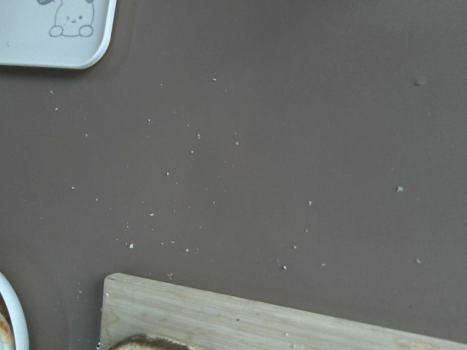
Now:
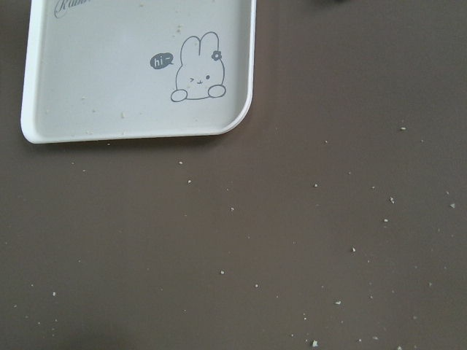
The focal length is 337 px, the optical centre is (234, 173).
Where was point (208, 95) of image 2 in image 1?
[78, 34]
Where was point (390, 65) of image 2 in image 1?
[212, 26]
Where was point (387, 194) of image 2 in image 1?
[194, 130]
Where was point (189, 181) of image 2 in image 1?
[56, 108]
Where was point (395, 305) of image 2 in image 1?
[186, 216]
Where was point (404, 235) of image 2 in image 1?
[200, 163]
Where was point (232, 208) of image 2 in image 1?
[85, 134]
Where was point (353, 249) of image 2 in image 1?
[166, 172]
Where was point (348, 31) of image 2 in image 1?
out of view
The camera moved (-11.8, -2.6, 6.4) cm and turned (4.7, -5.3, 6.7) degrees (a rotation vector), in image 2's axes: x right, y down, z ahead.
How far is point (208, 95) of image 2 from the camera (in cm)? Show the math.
In image 1: (78, 34)
Lens distortion: small
Without the rotation = (78, 34) rotated by (-4.7, 5.3, -6.7) degrees = (106, 86)
Disparity in x = 106 - 208 = -102 px
Pixels from centre = 106 - 234 = -128 px
Depth = (focal length * move right - pixels from centre * move ahead) / disparity = (337 * (-11.8) - (-128) * 6.4) / (-102) = (-3976.6 - (-819.2)) / (-102) = -3157.4 / (-102) = 31.0 cm
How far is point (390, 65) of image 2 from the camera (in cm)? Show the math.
In image 1: (212, 26)
Lens distortion: small
Without the rotation = (212, 26) rotated by (-4.7, 5.3, -6.7) degrees = (229, 60)
Disparity in x = 229 - 390 = -161 px
Pixels from centre = 229 - 234 = -5 px
Depth = (focal length * move right - pixels from centre * move ahead) / disparity = (337 * (-11.8) - (-5) * 6.4) / (-161) = (-3976.6 - (-32)) / (-161) = -3944.6 / (-161) = 24.5 cm
